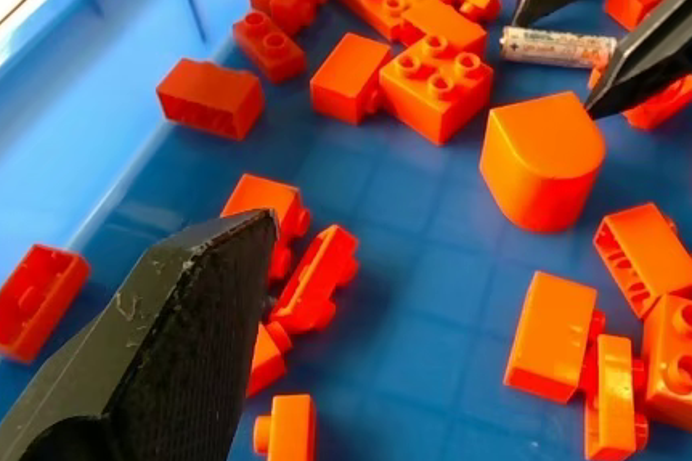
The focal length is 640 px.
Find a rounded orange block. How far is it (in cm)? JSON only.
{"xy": [543, 151], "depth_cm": 19.2}
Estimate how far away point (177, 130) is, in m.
0.22
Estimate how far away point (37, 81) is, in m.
0.17
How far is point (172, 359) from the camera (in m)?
0.07
